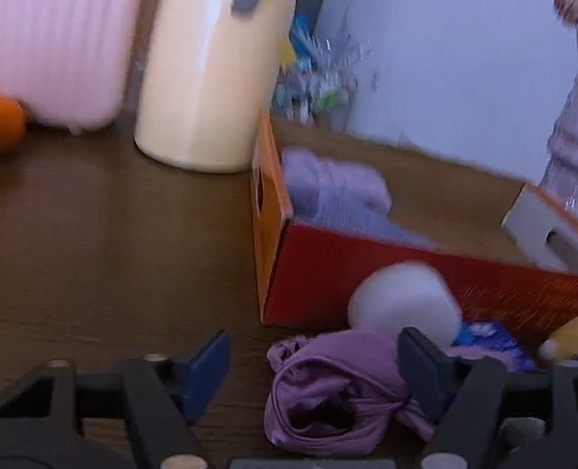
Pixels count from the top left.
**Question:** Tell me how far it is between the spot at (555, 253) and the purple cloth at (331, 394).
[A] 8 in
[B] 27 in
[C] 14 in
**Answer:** [C]

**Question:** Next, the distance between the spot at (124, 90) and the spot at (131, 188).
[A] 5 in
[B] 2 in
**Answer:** [A]

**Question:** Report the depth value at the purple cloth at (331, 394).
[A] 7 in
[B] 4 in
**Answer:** [A]

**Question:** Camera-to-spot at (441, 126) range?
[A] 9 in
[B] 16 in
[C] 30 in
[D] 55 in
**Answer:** [D]

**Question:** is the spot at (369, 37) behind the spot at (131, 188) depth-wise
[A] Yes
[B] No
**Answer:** [A]

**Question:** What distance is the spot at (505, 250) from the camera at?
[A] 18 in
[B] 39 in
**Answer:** [A]

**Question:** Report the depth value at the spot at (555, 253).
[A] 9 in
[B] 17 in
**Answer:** [B]

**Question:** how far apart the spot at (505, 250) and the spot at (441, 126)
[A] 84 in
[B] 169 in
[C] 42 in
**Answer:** [C]

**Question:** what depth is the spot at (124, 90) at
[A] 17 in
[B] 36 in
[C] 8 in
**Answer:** [A]

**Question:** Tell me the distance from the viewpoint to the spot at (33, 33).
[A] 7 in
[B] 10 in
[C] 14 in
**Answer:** [C]

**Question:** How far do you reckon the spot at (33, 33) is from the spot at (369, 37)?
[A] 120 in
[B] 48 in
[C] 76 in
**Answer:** [C]

